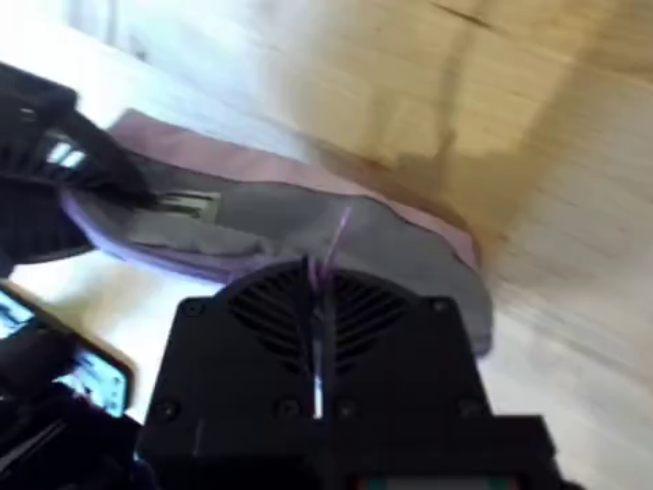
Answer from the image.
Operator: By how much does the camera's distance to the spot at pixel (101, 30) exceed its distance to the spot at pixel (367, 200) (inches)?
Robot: 3.3
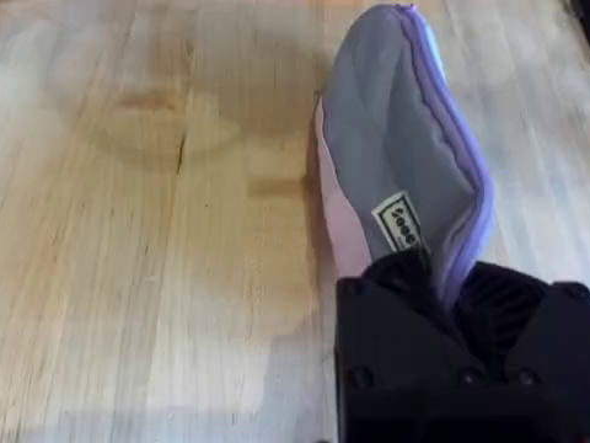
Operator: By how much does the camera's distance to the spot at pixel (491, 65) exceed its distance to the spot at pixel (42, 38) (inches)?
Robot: 2.4
